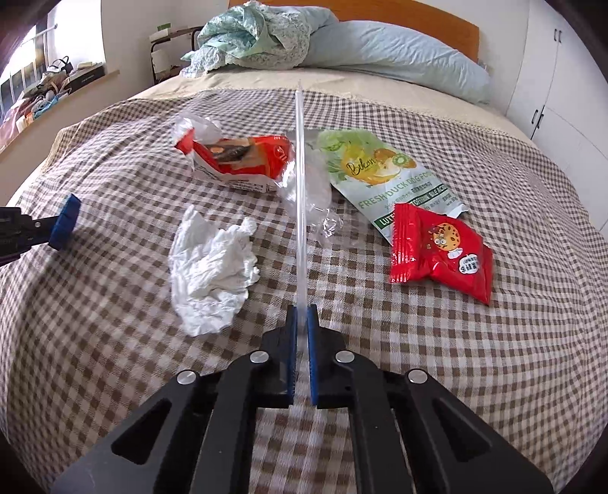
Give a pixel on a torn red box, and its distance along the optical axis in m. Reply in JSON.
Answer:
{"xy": [243, 160], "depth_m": 0.184}

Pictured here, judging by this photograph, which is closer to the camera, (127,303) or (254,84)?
(127,303)

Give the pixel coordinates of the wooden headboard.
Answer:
(418, 22)

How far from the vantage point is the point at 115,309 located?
0.11 m

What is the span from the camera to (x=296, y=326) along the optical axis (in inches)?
3.97

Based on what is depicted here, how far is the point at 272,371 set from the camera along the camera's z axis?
74 millimetres

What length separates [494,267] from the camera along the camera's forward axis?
0.15 m

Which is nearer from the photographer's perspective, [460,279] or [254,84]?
[460,279]

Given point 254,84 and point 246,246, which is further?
point 254,84

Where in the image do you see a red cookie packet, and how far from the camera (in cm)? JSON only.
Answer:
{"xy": [440, 247], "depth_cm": 14.8}

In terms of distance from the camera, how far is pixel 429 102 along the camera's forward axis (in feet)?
1.68

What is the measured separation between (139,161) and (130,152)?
6.0 cm

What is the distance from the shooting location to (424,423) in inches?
1.77

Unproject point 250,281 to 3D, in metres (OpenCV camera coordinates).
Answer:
(-0.032, 0.018, 0.142)

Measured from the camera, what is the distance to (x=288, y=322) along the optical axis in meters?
0.10

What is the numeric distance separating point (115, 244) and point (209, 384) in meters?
0.15

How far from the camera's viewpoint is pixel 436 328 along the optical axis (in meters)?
0.13

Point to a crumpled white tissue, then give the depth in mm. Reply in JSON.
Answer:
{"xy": [213, 262], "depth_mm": 143}

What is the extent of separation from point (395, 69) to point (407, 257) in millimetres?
947

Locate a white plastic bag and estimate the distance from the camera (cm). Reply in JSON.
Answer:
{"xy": [198, 127], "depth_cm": 19.2}

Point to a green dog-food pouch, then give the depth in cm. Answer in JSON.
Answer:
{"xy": [384, 178], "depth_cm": 20.7}

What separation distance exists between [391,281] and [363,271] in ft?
0.07

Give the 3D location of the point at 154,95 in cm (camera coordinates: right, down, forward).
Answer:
(-46.1, -48.5, 49.4)
